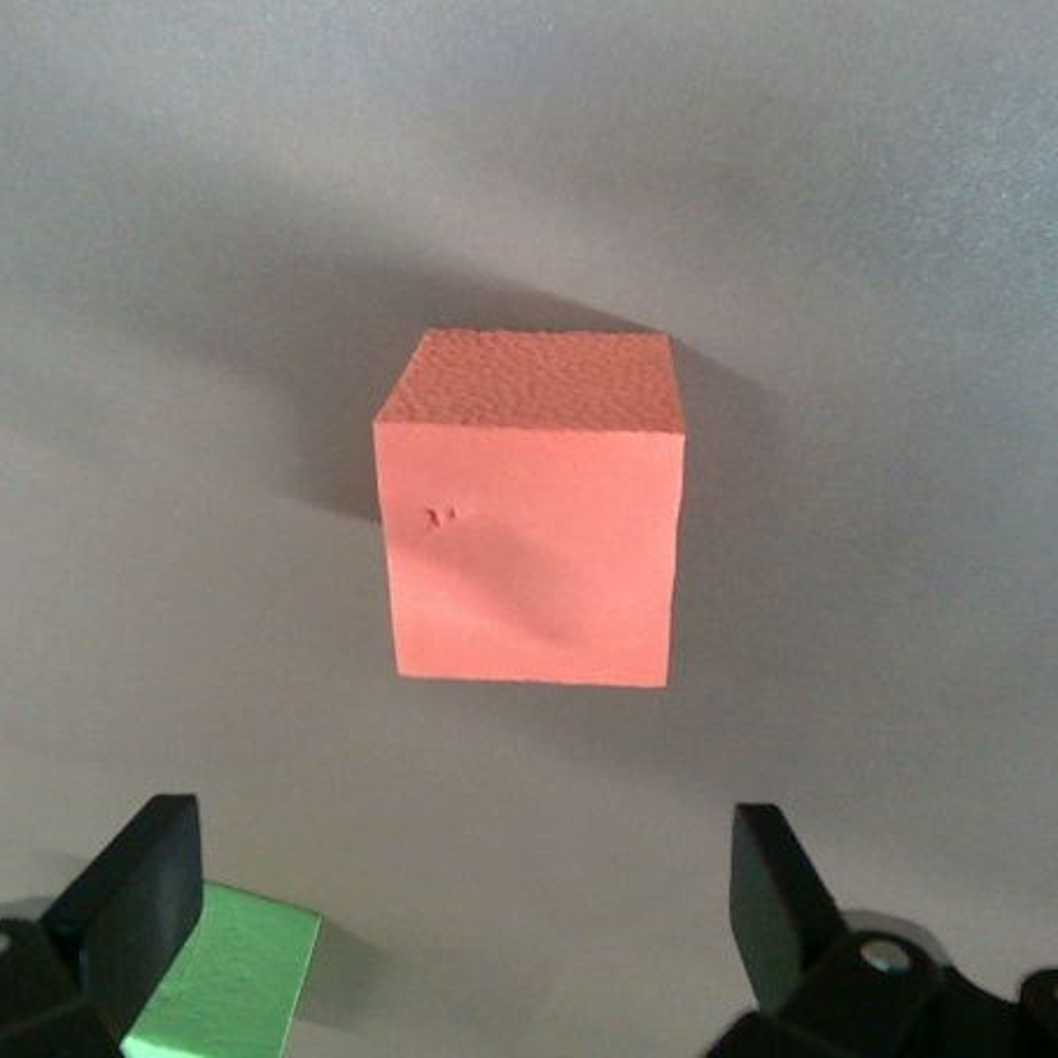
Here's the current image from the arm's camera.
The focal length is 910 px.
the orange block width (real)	59 mm.
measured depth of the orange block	175 mm.
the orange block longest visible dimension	83 mm.
